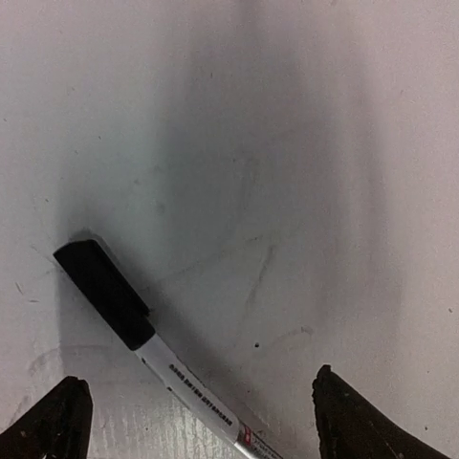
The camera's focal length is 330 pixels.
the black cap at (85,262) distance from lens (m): 0.108
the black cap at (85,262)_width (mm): 15
